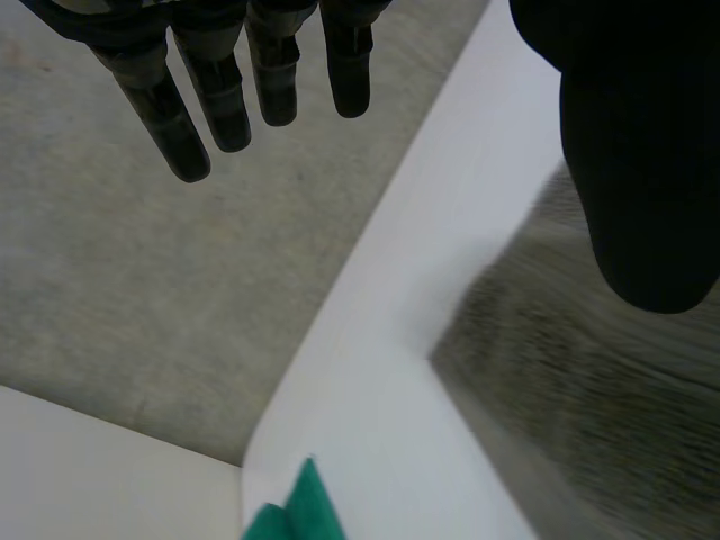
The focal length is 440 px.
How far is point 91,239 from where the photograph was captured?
0.48m

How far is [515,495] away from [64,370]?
513mm

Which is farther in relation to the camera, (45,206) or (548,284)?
(45,206)

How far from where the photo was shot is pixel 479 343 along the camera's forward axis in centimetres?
24.3

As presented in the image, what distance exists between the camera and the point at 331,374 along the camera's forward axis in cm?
41.9

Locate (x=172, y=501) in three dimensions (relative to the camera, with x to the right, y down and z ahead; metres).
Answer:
(-0.191, 0.231, 0.445)

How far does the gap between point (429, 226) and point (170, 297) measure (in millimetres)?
319

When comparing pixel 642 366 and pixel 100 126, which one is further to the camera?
pixel 100 126

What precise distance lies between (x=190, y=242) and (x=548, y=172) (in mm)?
397

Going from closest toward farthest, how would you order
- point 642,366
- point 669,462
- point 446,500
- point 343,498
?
point 669,462
point 642,366
point 446,500
point 343,498

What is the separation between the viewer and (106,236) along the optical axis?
1.591ft

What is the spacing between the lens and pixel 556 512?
0.519 ft

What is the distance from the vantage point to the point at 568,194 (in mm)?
233

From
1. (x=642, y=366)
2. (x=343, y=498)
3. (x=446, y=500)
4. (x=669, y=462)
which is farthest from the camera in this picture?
(x=343, y=498)

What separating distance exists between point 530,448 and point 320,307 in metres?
0.40

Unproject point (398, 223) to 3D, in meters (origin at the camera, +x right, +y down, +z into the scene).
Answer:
(0.039, -0.052, 0.454)

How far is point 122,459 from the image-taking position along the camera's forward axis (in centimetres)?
46.6

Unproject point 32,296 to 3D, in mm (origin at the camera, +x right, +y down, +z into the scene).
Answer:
(-358, 25, 476)

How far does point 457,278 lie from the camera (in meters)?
0.30

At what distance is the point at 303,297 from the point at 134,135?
26.2cm

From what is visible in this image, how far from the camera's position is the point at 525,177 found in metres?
0.28

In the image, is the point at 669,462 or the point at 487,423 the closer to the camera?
the point at 669,462

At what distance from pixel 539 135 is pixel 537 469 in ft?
0.69
